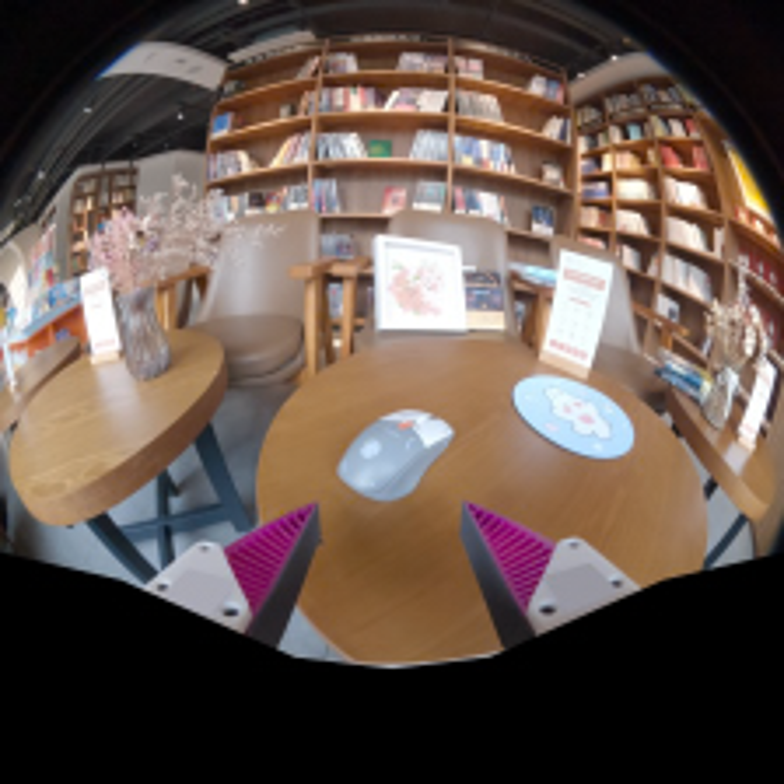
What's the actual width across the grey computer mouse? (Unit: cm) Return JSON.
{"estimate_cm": 6.2}

